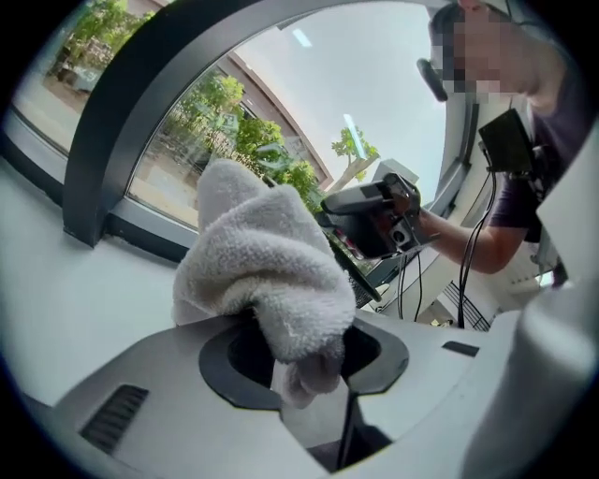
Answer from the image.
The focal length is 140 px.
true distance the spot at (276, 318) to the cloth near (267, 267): 0.028 metres
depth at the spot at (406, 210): 0.155 metres
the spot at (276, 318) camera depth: 0.068 metres
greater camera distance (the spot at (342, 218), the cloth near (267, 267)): the spot at (342, 218)
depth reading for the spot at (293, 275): 0.076 metres
